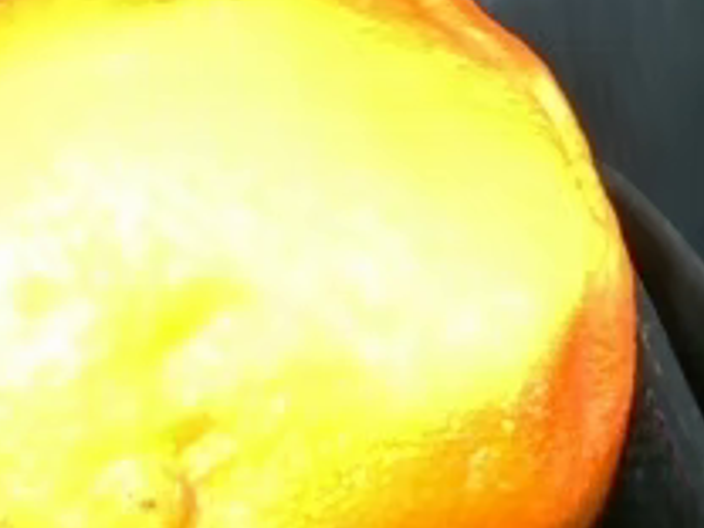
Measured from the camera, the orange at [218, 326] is 7.4 cm away.
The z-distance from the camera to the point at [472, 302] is 7.9 cm.
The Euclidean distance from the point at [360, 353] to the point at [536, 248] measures 1.6 cm.
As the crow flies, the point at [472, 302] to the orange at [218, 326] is 1.8 cm.
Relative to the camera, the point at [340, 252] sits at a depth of 7.6 cm.
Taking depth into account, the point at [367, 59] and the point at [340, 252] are 1.7 cm apart.
